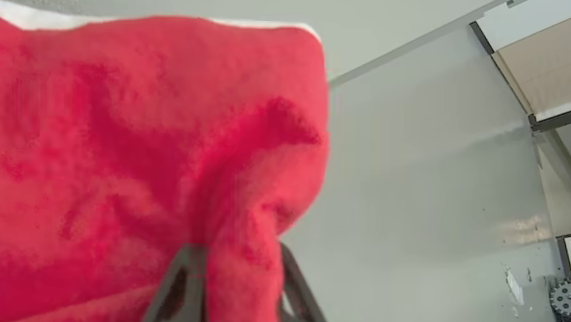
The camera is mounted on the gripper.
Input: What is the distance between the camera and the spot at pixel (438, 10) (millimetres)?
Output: I'd estimate 670 mm.
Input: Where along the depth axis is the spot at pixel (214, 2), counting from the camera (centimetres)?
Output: About 63.1 cm.
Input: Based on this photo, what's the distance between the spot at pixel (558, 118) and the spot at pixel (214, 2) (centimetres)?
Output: Around 389.1 cm, point to point.
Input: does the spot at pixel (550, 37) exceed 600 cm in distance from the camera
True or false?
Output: false
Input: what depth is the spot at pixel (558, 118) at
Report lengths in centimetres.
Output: About 392.3 cm from the camera.
